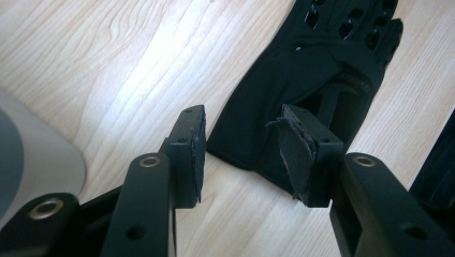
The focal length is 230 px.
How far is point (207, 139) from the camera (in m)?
0.176
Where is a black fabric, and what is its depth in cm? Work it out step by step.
Pixel: (326, 56)
Edge pixels: (262, 54), (365, 112)
Size in the image = √((365 − 262)² + (112 − 54)²) = 118 px
Physical size ≈ 9.4 cm
Distance from the camera = focal length × physical size / size in the image = 230 × 9.4 / 118 = 18.3 cm
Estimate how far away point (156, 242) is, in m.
0.048
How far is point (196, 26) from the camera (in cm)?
20.7
